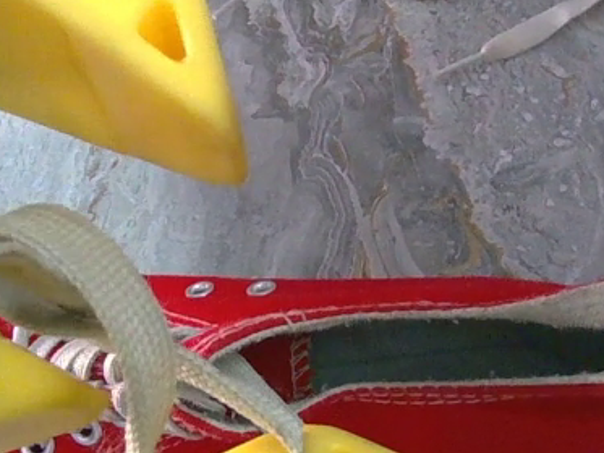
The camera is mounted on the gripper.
Input: Find the depth of the spot at x=538, y=445. I need it in inches. No need to be exact. Number only.
Output: 5
Input: Camera distance of the spot at x=496, y=410? I need it in inches. No need to be exact. Number only.
Output: 5
Input: the depth at the spot at x=598, y=18? I need it in inches. No need to be exact. Number only.
Output: 9
Input: What depth does the camera see the spot at x=399, y=306 at? I need it in inches. No need to be exact. Number only.
Output: 5
